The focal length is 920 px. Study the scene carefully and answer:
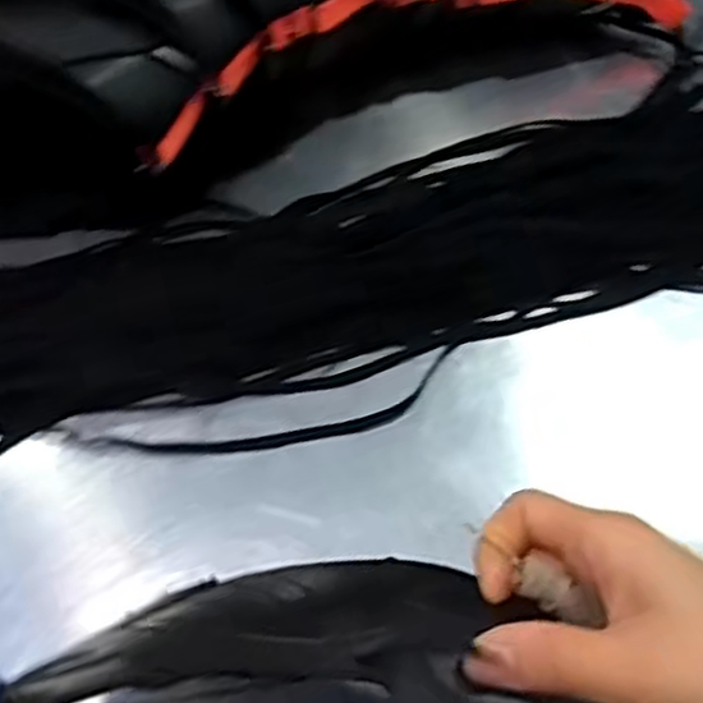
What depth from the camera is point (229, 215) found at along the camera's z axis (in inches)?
20.46

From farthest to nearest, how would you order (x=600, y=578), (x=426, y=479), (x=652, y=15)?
1. (x=652, y=15)
2. (x=426, y=479)
3. (x=600, y=578)

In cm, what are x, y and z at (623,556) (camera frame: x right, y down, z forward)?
(9.1, 6.8, 31.7)

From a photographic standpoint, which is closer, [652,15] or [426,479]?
[426,479]

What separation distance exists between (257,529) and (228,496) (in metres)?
0.02

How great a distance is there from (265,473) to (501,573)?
0.518ft

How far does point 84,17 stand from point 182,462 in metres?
0.23

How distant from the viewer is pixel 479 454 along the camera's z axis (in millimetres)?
463

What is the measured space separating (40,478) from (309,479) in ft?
0.43

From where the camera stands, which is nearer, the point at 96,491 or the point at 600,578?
the point at 600,578

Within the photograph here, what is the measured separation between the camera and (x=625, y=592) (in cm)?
31.5

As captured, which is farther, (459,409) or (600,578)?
(459,409)

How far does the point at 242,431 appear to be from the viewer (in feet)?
1.53

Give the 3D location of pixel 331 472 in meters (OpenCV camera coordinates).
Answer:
(-0.010, 0.058, 0.456)

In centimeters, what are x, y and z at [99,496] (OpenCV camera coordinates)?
(-12.2, 6.9, 45.2)

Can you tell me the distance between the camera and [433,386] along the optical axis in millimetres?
480

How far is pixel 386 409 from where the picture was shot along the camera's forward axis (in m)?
0.47

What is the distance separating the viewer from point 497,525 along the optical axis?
1.130ft

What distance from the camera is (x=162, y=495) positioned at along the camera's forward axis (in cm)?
45.5

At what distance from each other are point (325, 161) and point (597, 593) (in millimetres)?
361

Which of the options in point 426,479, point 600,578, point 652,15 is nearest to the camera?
point 600,578

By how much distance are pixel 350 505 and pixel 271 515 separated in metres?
0.04

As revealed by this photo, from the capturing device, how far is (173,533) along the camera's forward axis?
448 mm
